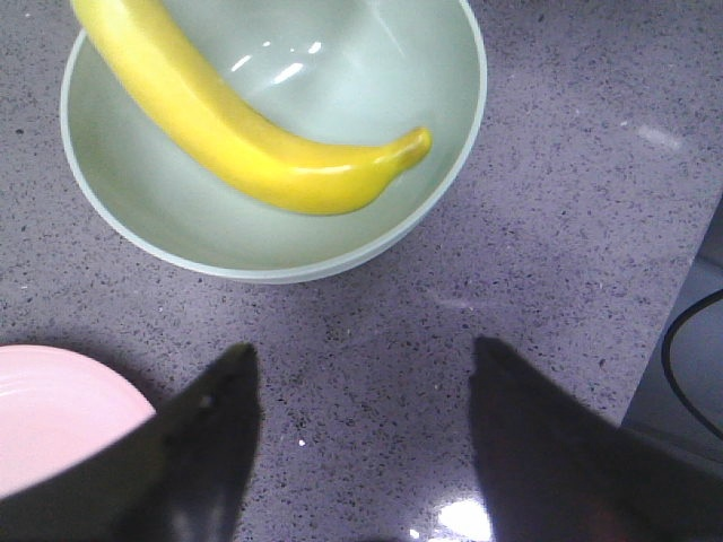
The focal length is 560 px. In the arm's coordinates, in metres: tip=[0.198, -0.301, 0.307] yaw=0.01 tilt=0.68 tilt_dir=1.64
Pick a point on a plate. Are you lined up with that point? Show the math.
Plate: at (66, 405)
Spot straight below the gripper: (366, 423)
Error right in the image ≈ -0.158 m
Error up in the image ≈ 0.006 m
Image right, in the arm's axes = (cos(yaw), sin(yaw)) = (cos(0.01), sin(0.01)) = (1.000, 0.010)
Image up, in the arm's axes = (-sin(yaw), cos(yaw)) = (-0.010, 1.000)
Move = error right × image right + error up × image up = -0.158 × (1.000, 0.010) + 0.006 × (-0.010, 1.000) = (-0.158, 0.004) m
Target = tip + move = (0.198, -0.301) + (-0.158, 0.004) = (0.040, -0.297) m
Length of the move = √((-0.158)² + 0.004²) = 0.158 m
Lined up (within 0.02 m)? 0.158 ≥ 0.02, so no
